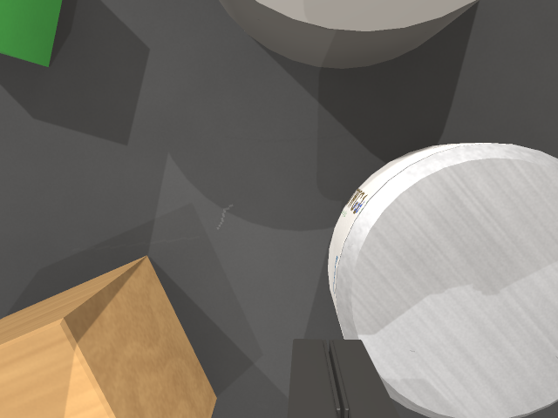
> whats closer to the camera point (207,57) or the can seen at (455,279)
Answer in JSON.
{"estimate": "can seen at (455,279)"}
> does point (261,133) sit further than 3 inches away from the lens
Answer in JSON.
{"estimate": true}
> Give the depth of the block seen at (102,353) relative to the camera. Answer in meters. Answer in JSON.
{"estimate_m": 0.109}
